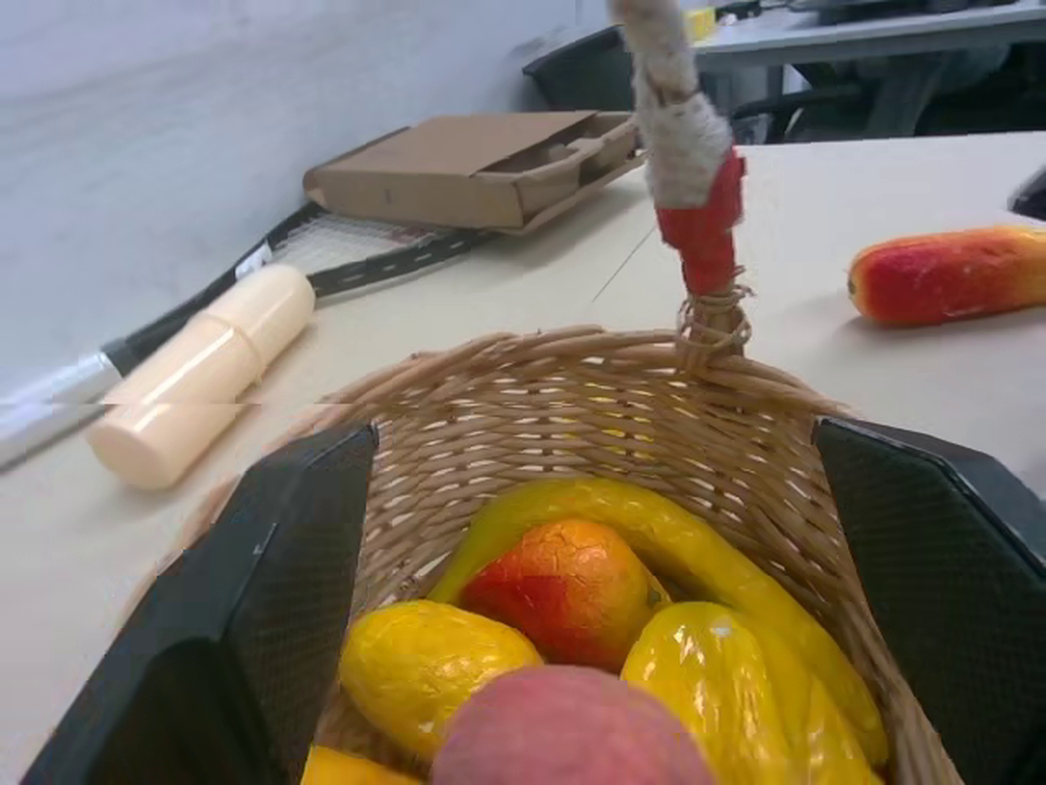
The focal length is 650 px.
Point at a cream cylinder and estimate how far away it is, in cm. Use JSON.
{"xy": [198, 385], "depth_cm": 39.9}
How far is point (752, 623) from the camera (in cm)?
18.6
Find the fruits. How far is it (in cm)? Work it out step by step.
Location: (564, 591)
Edge pixels: (532, 642), (605, 527)
Size in the image = sqrt((605 - 532)^2 + (642 - 527)^2) = 136 px
True size ≈ 4.4 cm
Depth = focal length * true size / size in the image = 650 * 4.4 / 136 = 21.0 cm
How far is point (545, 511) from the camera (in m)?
0.235
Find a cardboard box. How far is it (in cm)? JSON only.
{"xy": [476, 164], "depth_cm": 57.6}
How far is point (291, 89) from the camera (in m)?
0.672
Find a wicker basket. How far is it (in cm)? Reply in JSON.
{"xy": [572, 411], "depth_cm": 24.7}
